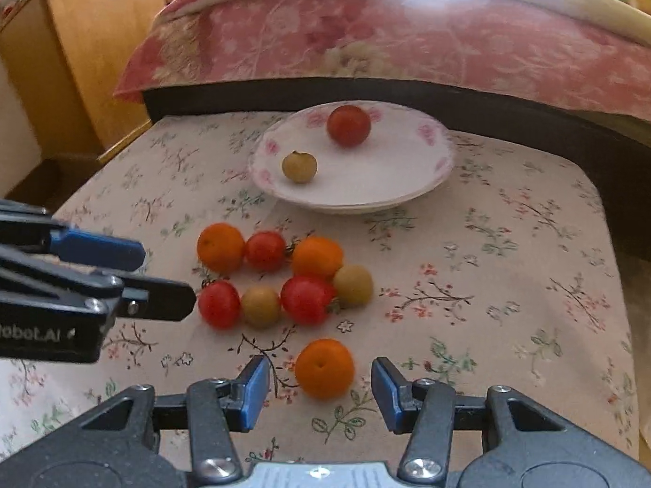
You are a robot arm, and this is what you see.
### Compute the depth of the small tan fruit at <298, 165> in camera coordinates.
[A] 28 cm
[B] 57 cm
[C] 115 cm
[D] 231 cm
[A]

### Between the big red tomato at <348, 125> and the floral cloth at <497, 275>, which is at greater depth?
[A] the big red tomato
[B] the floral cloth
[A]

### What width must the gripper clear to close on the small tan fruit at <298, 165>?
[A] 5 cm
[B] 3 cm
[B]

